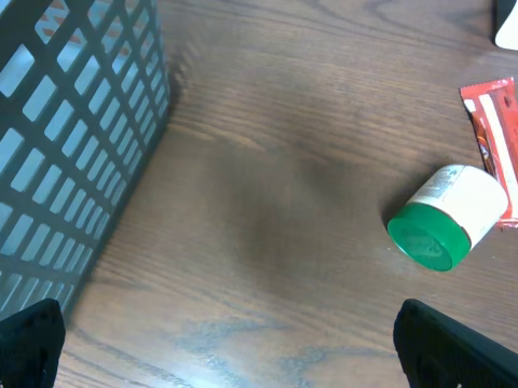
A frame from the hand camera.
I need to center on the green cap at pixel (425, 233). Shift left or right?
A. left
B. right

B.

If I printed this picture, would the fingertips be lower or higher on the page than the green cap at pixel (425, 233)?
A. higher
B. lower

B.

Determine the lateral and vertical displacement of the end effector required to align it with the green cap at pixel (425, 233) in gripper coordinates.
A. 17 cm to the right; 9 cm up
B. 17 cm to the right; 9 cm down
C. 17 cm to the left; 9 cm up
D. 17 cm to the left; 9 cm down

B.

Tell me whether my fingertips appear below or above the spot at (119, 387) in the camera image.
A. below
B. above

B.

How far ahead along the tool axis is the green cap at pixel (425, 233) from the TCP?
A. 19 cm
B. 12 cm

A.

